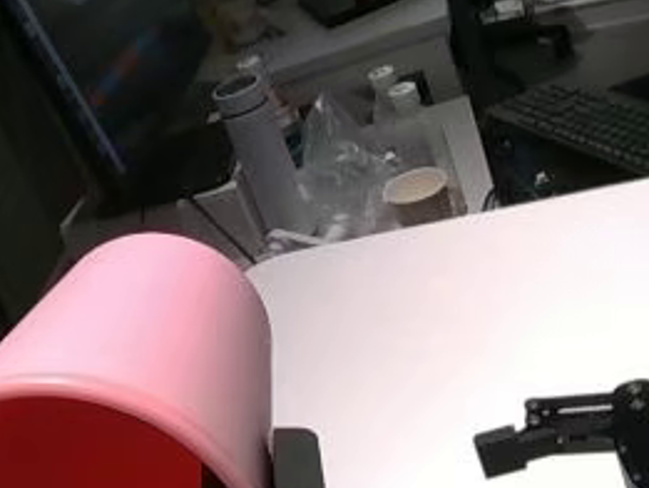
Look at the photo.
Q1. How much larger is the depth of the surface at x=349, y=73 than that of the surface at x=177, y=292? Round it. Use a full sentence.
A1. The depth gap between the surface at x=177, y=292 and the farther surface at x=349, y=73 is 140 centimeters.

Q2. How far does the camera sit from the surface at x=100, y=120? Round it. Use a full sentence.
A2. The photo places the surface at x=100, y=120 at a depth of 109 centimeters.

Q3. From the camera's point of view, which is nearer: the cup near x=95, y=446 or the surface at x=234, y=369? Use a full sentence.
A3. Depth-wise, of the cup near x=95, y=446 and the surface at x=234, y=369, the nearer is the surface at x=234, y=369.

Q4. Is the surface at x=441, y=262 out past 100 centimeters from the camera?
A4. No

Q5. Give the depth of the surface at x=95, y=145 relative to the camera. Round it. Use a full sentence.
A5. The surface at x=95, y=145 lies at roughly 106 centimeters from the camera.

Q6. Find the distance between the cup near x=95, y=446 and the surface at x=95, y=145. Round it. Use a full sentence.
A6. In the real scene, the cup near x=95, y=446 and the surface at x=95, y=145 are separated by 88 centimeters, point to point.

Q7. Using depth, how far is the surface at x=234, y=369 from the surface at x=100, y=120? Round it. Use a full sentence.
A7. Between the surface at x=234, y=369 and the surface at x=100, y=120, the distance is 96 centimeters.

